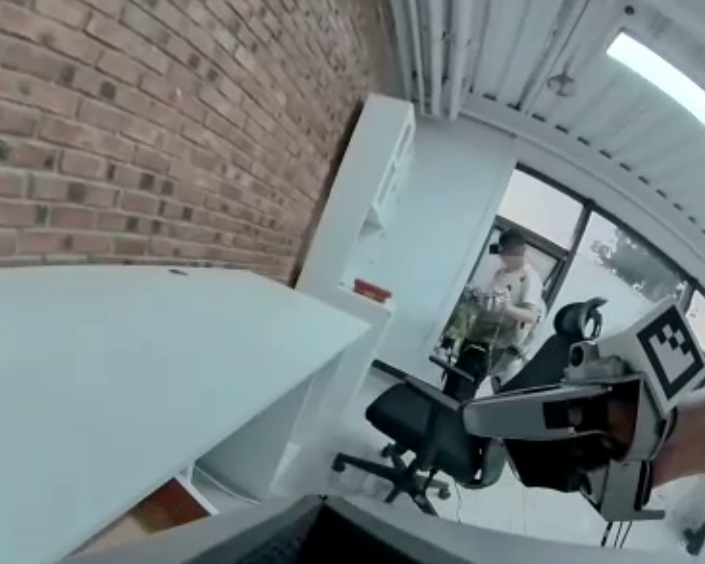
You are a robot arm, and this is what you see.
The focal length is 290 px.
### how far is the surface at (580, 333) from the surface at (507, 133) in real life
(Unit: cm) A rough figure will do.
274 cm

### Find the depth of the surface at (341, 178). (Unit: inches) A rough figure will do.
69 in

